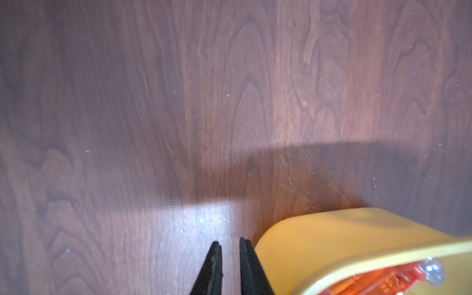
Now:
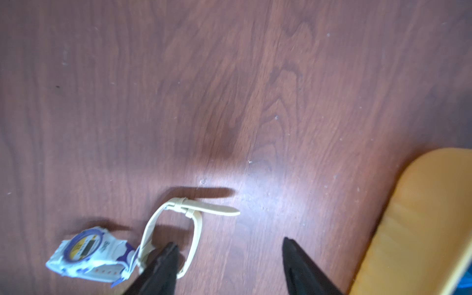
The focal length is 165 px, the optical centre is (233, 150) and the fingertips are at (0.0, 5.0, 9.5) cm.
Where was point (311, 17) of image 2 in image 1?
[57, 141]
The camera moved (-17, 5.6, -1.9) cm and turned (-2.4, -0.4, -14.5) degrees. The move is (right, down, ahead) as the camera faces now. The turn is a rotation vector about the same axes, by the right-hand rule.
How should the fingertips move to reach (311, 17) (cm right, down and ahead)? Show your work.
Match in image 1: (57, 141)
Lens distortion: small
Without the rotation = (57, 141) rotated by (2.4, 0.4, 14.5) degrees = (67, 90)
Parallax in x = 67 - 311 = -244 px
Pixels from centre = 67 - 233 = -166 px
Depth = (focal length * move right - pixels from centre * move ahead) / parallax = (165 * (-17) - (-166) * (-1.9)) / (-244) = (-2805 - 315.4) / (-244) = -3120.4 / (-244) = 12.8 cm
Right of the camera ≈ 6.1 cm
Down from the camera ≈ -9.7 cm
From the fingertips = (right, down, depth) - fingertips = (6.1, -9.7, 12.8) - (0.0, 5.0, 9.5) = (6.1, -14.7, 3.3) cm
Between the fingers? no
